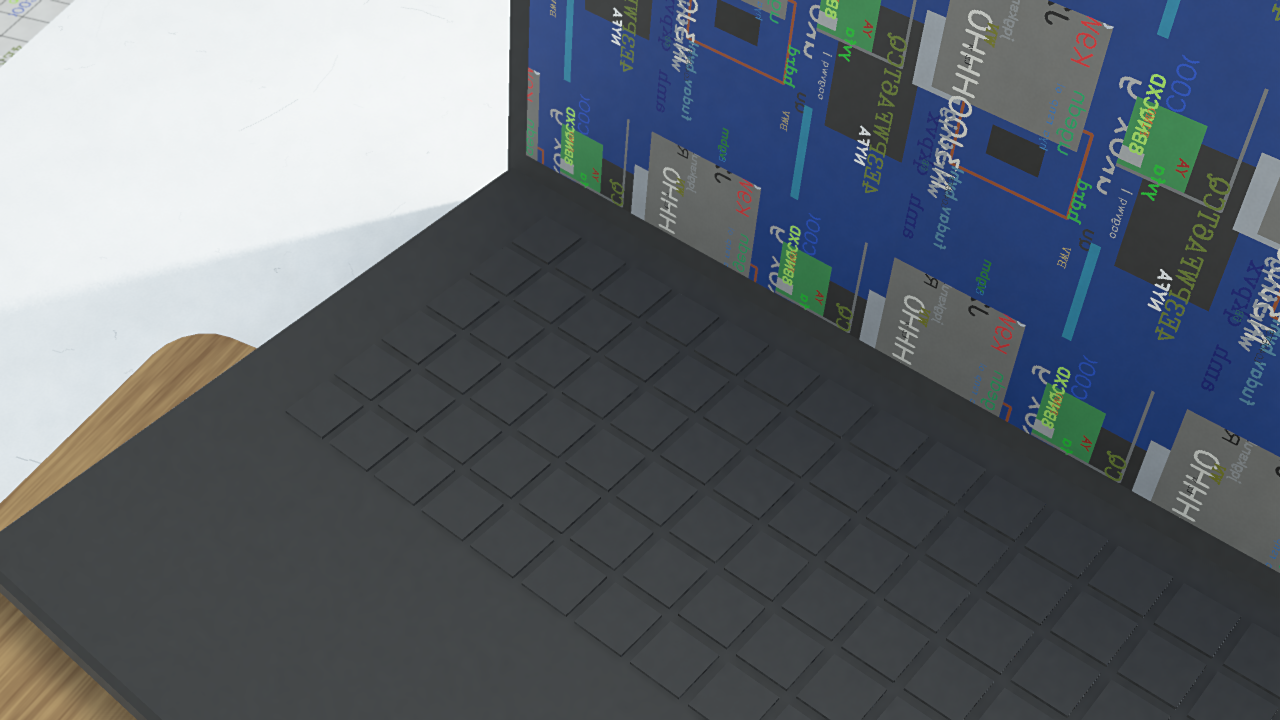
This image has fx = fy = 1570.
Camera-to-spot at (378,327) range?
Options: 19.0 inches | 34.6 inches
19.0 inches
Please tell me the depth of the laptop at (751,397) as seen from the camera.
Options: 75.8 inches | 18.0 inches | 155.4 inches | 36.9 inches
18.0 inches
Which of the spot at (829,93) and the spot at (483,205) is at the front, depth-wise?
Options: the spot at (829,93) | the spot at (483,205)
the spot at (829,93)
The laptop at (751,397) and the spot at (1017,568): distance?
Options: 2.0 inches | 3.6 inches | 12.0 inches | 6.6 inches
3.6 inches
